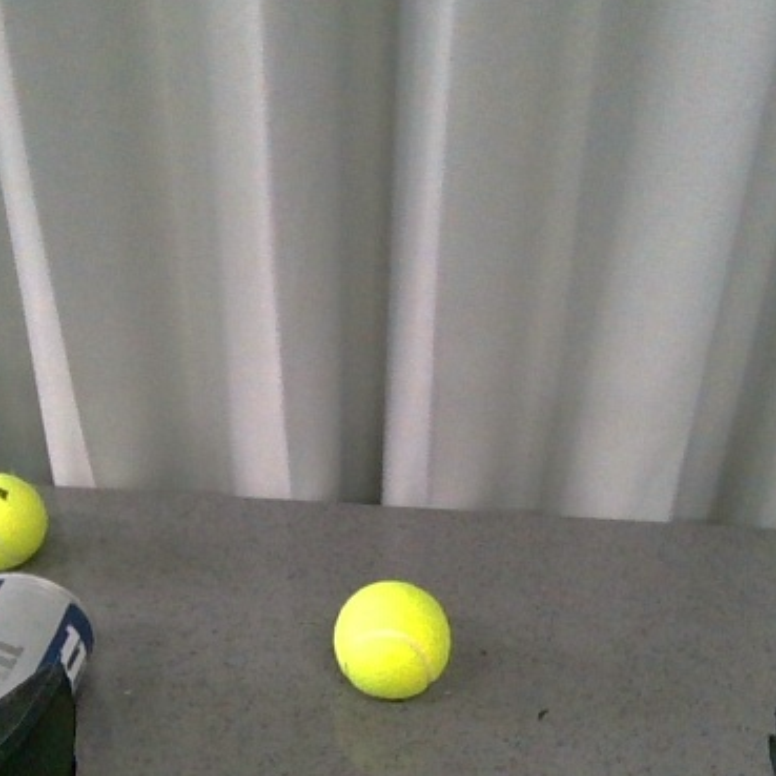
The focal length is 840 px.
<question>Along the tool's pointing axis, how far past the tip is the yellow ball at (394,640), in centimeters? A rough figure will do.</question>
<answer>The forward distance from the fingertips along the approach axis to the yellow ball at (394,640) is 29 cm.</answer>
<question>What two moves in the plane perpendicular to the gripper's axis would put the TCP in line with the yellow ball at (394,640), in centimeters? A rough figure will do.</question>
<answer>In the gripper frame, pointing the fingers straight at the yellow ball at (394,640) calls for a shift of 2 cm right and 23 cm down.</answer>
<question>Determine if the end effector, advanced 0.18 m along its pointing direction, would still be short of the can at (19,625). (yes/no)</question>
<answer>Yes</answer>
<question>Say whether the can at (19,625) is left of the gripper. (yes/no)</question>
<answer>Yes</answer>
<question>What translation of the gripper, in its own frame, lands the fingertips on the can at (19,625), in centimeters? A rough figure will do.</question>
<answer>Measured from the fingertips in the gripper's frame, the can at (19,625) lies 18 cm left, 21 cm down and 28 cm forward.</answer>
